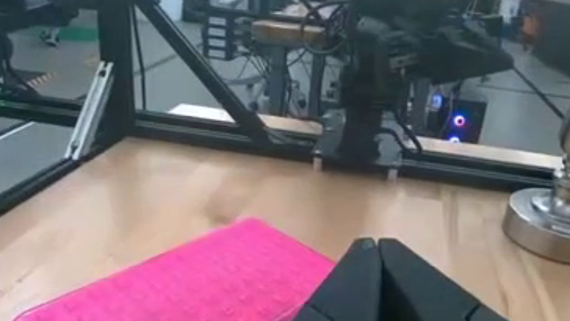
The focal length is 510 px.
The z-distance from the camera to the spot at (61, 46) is 529.5 centimeters.
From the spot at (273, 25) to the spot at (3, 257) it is 173.2 centimeters.
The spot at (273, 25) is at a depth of 208.2 centimeters.
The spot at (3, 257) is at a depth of 48.4 centimeters.
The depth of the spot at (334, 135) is 76.6 centimeters.
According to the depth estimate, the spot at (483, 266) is 50.7 centimeters from the camera.
